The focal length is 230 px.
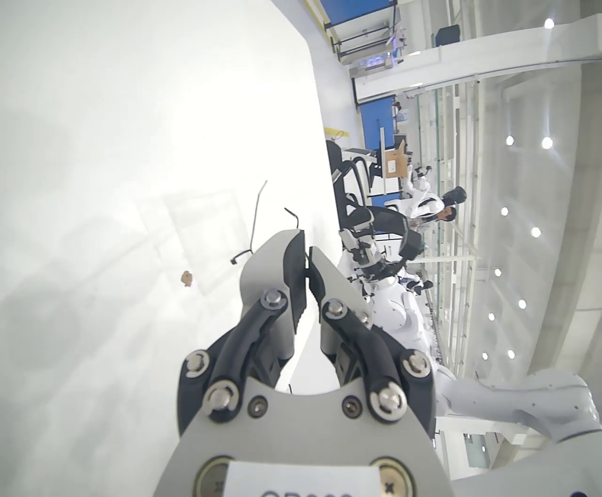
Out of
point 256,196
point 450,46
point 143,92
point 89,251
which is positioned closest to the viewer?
point 89,251

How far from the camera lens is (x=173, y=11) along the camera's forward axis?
185mm

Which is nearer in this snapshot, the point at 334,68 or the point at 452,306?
the point at 334,68

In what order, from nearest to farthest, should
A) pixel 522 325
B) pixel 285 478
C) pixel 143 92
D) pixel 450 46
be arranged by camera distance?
pixel 285 478 → pixel 143 92 → pixel 450 46 → pixel 522 325

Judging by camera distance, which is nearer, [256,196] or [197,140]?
[197,140]

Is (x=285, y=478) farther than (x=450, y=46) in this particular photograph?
No

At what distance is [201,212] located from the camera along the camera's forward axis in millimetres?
213

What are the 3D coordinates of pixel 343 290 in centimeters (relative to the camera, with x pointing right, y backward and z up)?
(1.7, -10.1, -1.9)

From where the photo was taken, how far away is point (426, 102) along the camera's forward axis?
4841 mm

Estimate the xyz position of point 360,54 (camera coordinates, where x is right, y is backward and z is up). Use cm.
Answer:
(102.1, -414.1, 372.2)

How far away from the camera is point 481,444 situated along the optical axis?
3.96 meters

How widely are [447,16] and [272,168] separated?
586.0 cm

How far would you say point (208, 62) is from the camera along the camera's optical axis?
0.23m

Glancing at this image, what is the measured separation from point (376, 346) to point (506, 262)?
6.14 metres

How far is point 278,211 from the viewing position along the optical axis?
358 mm

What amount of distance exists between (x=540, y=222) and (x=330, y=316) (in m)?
5.48

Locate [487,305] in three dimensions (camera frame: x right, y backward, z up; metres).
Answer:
(4.276, -5.122, -1.338)

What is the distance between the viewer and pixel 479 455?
12.812ft

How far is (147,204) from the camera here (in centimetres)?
16.5

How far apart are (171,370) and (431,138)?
627.8cm

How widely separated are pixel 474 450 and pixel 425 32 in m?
8.08

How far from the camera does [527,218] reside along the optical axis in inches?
154.61

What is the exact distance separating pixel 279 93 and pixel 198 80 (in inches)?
8.06
